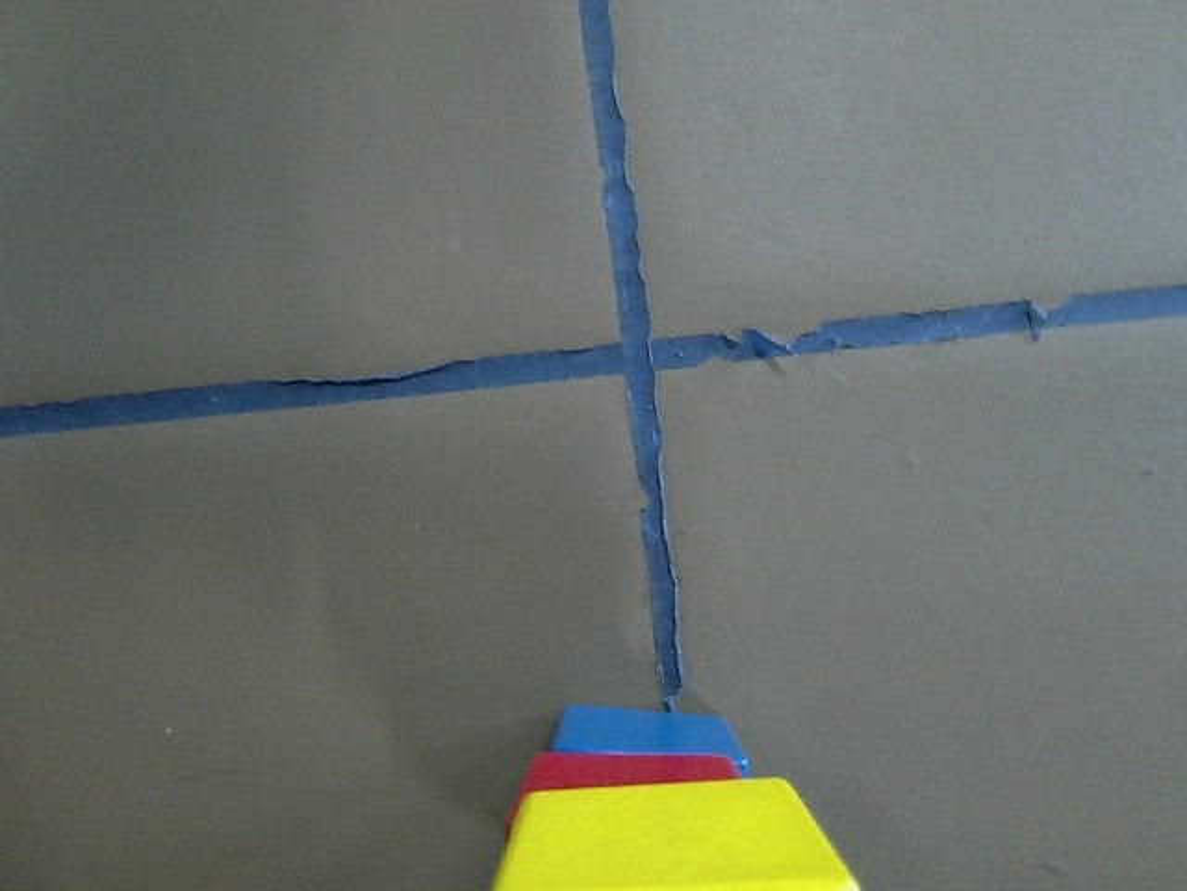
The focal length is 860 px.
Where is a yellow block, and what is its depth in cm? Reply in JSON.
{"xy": [724, 834], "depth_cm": 14.6}
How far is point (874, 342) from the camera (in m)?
0.27
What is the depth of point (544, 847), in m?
0.15
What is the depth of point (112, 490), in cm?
27.3
